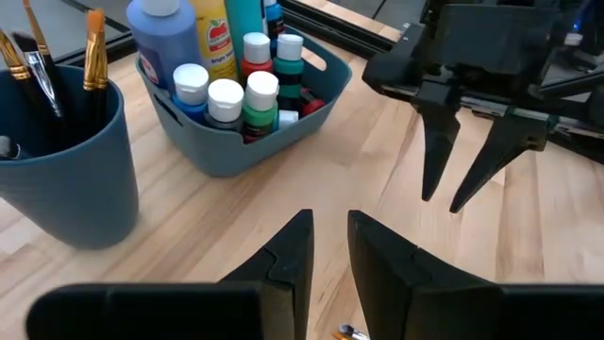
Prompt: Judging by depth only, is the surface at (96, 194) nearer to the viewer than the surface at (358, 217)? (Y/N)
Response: N

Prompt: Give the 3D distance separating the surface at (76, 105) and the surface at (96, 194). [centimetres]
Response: 6.4 centimeters

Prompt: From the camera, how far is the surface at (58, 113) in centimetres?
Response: 20.0 centimeters

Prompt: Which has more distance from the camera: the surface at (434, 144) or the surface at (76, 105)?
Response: The surface at (434, 144)

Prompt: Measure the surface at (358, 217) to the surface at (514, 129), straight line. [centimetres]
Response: 17.0 centimeters

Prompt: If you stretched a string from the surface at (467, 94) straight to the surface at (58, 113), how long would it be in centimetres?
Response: 28.4 centimeters

